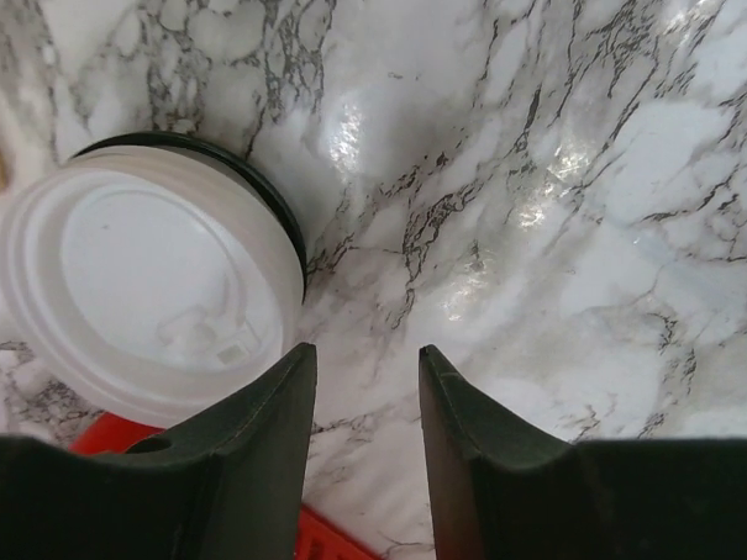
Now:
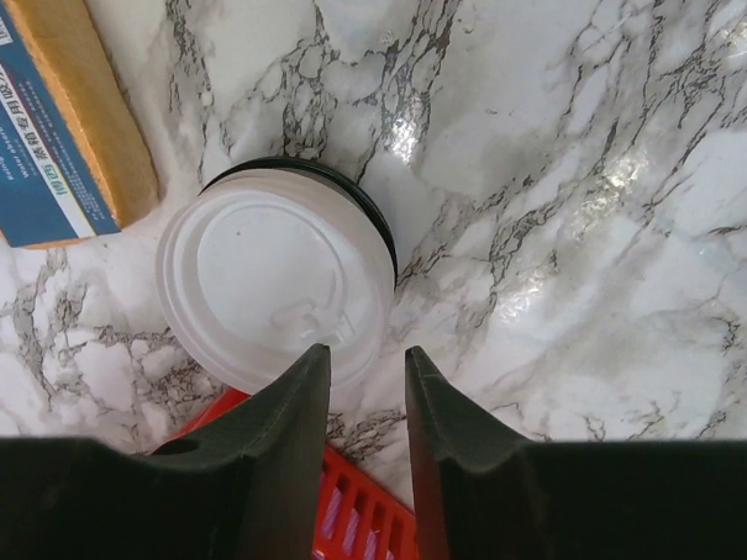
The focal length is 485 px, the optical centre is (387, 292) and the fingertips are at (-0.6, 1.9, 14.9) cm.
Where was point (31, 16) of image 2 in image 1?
out of view
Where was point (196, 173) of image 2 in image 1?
[49, 149]
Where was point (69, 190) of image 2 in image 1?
out of view
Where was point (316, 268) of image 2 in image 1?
[204, 267]
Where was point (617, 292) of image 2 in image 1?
[547, 287]
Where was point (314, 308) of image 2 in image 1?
[206, 316]
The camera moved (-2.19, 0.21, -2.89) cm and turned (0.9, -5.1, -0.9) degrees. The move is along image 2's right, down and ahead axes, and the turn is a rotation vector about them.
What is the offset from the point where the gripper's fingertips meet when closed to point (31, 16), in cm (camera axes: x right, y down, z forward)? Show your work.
Same point in image 1: out of view, so can't triangulate
Depth by eye ≈ 16.5 cm
Right of the camera = (x - centre x) · depth / focal length = (31 - 387) · 16.5 / 485 = -12.1 cm
Down from the camera = (y - centre y) · depth / focal length = (16 - 292) · 16.5 / 485 = -9.4 cm
Offset = (right, down, depth) - fingertips = (-12.1, -9.4, 16.5) - (-0.6, 1.9, 14.9) = (-11.5, -11.3, 1.6) cm
Between the fingers? no
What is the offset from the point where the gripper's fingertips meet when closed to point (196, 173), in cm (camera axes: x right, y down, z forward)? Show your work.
Same point in image 1: (49, 149)
Lens distortion: small
With the camera's turn undone = (49, 149) rotated by (-0.9, 5.1, 0.9) degrees = (113, 160)
Parallax in x = 113 - 196 = -83 px
Pixels from centre = 113 - 387 = -274 px
Depth = (focal length · move right - pixels from centre · move ahead) / parallax = (485 · (-2.19) - (-274) · (-2.89)) / (-83) = (-1062.15 - 791.86) / (-83) = -1854.01 / (-83) = 22.3 cm
Right of the camera = (x - centre x) · depth / focal length = (196 - 387) · 22.3 / 485 = -8.8 cm
Down from the camera = (y - centre y) · depth / focal length = (173 - 292) · 22.3 / 485 = -5.5 cm
Offset = (right, down, depth) - fingertips = (-8.8, -5.5, 22.3) - (-0.6, 1.9, 14.9) = (-8.2, -7.4, 7.4) cm
Between the fingers? no
